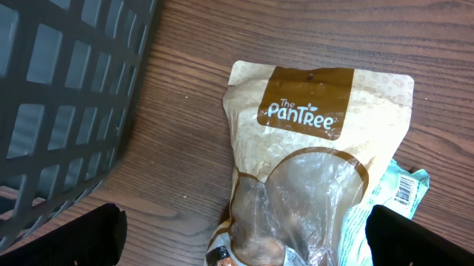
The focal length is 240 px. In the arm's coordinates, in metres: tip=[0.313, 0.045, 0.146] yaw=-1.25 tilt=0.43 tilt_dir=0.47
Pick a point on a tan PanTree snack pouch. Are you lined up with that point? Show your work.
Tan PanTree snack pouch: pixel (318, 140)
Where the gripper would land: (245, 169)
Gap right in the image ≈ 0.058 m
Gap up in the image ≈ 0.027 m
Image right, in the arm's axes = (cos(yaw), sin(yaw)) = (cos(-1.25), sin(-1.25)) = (0.315, -0.949)
Image up, in the arm's axes = (-sin(yaw), cos(yaw)) = (0.949, 0.315)
Move = gap right × image right + gap up × image up = 0.058 × (0.315, -0.949) + 0.027 × (0.949, 0.315) = (0.044, -0.047) m
New position = tip + move = (0.313, 0.045) + (0.044, -0.047) = (0.357, -0.002) m
Length of the move = √(0.044² + (-0.047)²) = 0.064 m
Lined up (within 0.02 m)? 0.064 ≥ 0.02, so no
